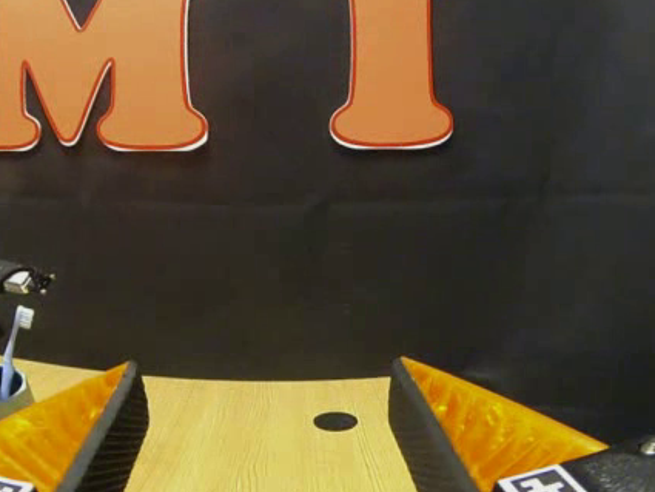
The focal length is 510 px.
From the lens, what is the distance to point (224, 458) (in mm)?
469

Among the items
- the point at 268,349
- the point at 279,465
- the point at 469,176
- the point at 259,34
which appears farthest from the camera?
the point at 268,349

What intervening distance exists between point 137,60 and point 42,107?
0.161m

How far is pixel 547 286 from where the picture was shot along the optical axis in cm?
64.7

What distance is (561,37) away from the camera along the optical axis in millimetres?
566

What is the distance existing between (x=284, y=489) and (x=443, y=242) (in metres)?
0.389

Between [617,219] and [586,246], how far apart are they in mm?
63

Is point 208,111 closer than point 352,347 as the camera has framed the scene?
Yes

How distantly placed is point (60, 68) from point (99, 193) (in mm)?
203

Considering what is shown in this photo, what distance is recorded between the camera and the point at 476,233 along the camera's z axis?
63.4 centimetres

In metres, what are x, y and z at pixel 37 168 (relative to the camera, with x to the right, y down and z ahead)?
(-0.400, -0.108, 0.595)

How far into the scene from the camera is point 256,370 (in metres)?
0.681

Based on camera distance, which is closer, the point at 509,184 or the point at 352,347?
the point at 509,184

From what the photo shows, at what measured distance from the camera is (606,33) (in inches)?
22.01

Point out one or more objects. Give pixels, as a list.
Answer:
- toothbrush (19,324)

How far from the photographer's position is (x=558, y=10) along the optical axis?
557mm

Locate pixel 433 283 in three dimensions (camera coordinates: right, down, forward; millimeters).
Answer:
(142, 59, 652)

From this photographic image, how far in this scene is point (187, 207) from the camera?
0.614 m
